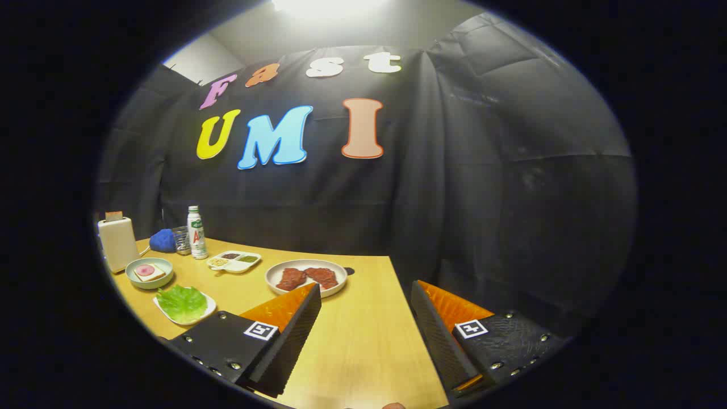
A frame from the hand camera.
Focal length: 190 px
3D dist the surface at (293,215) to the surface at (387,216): 34.6 cm
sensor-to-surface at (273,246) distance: 65.7 cm
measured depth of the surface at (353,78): 60.7 cm
